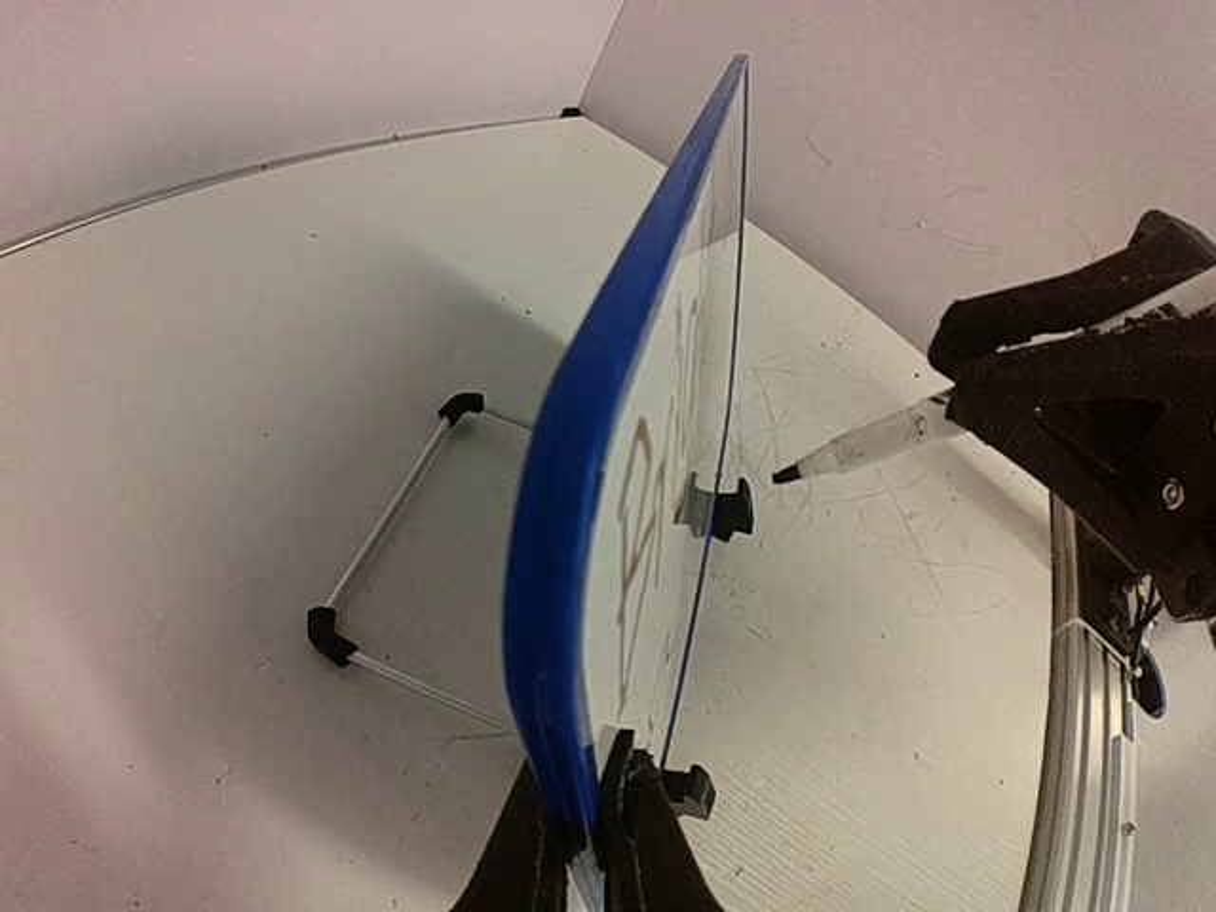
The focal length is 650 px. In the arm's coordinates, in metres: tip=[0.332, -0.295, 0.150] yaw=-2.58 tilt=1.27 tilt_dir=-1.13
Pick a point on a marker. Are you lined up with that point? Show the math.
Marker: at (914, 426)
Where the gripper would land, going straight down: (444, 875)
Gap right in the image ≈ 0.054 m
Gap up in the image ≈ 0.059 m
Image right, in the arm's axes = (cos(yaw), sin(yaw)) = (cos(-2.58), sin(-2.58)) = (-0.846, -0.533)
Image up, in the arm's axes = (-sin(yaw), cos(yaw)) = (0.533, -0.846)
Move = gap right × image right + gap up × image up = 0.054 × (-0.846, -0.533) + 0.059 × (0.533, -0.846) = (-0.014, -0.079) m
New position = tip + move = (0.332, -0.295) + (-0.014, -0.079) = (0.318, -0.374) m
Distance to move = √((-0.014)² + (-0.079)²) = 0.080 m
Lined up (within 0.02 m)? 0.080 ≥ 0.02, so no
